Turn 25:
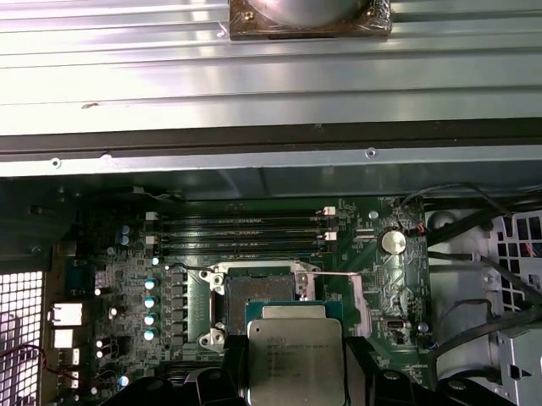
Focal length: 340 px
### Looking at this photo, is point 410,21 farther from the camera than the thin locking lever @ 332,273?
Yes.

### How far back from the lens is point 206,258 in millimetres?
287

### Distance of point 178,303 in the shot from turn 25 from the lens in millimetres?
278

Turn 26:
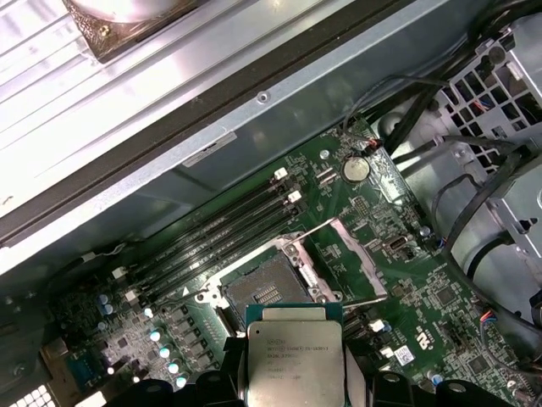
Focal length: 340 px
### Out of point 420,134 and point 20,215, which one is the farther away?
point 420,134

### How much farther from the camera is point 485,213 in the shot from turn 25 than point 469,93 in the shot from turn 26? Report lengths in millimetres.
45

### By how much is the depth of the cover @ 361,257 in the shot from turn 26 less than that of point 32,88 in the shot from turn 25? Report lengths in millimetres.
71

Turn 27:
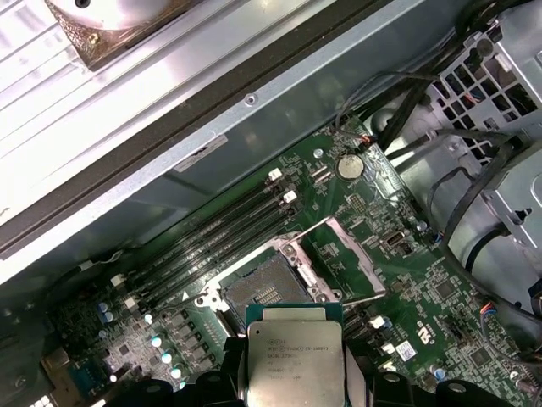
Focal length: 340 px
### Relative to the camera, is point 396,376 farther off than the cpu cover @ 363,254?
No.

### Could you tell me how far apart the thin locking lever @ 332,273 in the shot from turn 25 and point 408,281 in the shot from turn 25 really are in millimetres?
65

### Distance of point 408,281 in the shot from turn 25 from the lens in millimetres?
280

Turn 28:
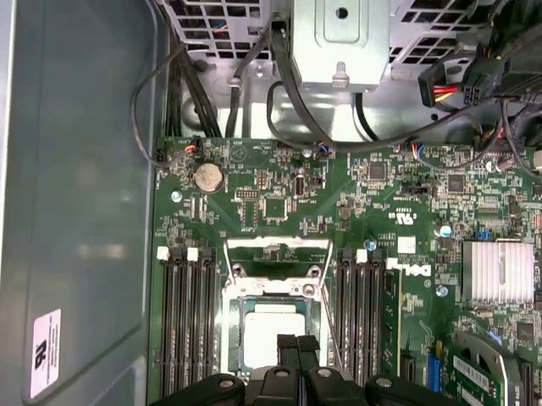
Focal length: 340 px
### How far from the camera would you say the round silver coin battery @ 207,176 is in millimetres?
240

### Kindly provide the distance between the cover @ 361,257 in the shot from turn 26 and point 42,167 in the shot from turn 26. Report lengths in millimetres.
291

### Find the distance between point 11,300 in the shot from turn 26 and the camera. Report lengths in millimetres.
209

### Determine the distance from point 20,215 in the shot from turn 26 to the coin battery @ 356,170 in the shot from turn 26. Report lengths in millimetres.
218

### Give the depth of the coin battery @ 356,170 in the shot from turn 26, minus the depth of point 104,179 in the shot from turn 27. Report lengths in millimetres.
141

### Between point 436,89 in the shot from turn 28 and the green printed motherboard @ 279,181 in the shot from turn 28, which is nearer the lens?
point 436,89 in the shot from turn 28

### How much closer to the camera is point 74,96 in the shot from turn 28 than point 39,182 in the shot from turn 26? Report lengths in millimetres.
154

